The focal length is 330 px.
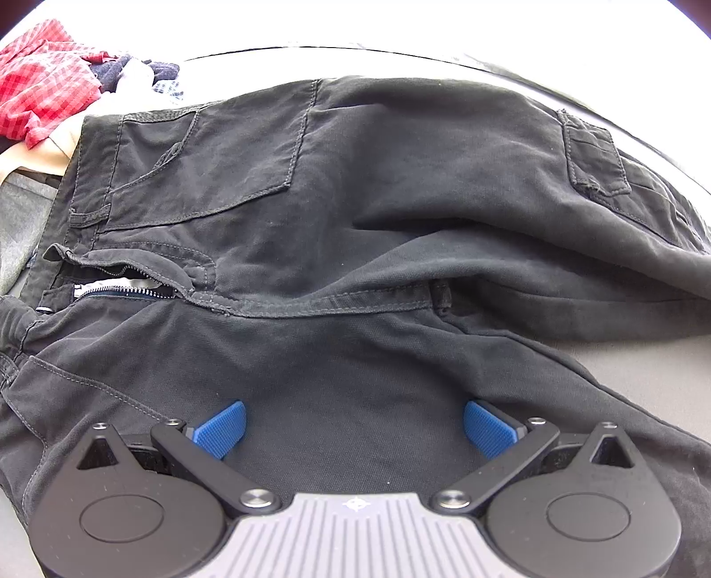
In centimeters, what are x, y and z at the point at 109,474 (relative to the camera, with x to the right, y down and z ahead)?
(-5.6, 3.5, 5.4)

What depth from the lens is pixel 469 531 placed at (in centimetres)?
4.8

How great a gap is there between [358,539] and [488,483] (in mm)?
32

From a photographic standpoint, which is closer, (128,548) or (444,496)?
(128,548)

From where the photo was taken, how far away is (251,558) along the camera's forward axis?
41 mm

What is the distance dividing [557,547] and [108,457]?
0.112 metres

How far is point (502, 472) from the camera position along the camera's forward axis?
66mm

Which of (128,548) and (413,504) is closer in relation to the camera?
(128,548)

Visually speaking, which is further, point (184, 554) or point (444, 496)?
point (444, 496)

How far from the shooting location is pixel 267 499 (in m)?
0.059

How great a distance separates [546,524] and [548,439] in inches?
1.45

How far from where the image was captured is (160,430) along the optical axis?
0.080 metres

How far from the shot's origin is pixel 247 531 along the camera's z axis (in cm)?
4.8

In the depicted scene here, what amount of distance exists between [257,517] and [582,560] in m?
0.058

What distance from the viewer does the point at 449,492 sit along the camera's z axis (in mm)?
60

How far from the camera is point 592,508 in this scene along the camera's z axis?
4.4cm

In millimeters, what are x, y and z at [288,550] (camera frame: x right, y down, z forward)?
(-11, 38, 44)

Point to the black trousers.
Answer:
(310, 200)
